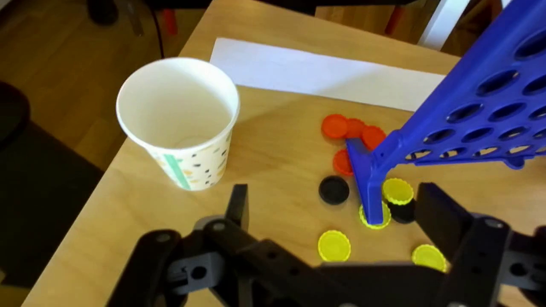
From where the picture was taken, the white cup at (177, 123) is about 295 millimetres away.
The black disc at (334, 190) has a depth from the camera of 321 millimetres.
Of the yellow disc at (334, 246) and the white strip at (324, 74), the more remote from the camera is the white strip.
The breadth of the black disc at (334, 190) is about 32 millimetres.
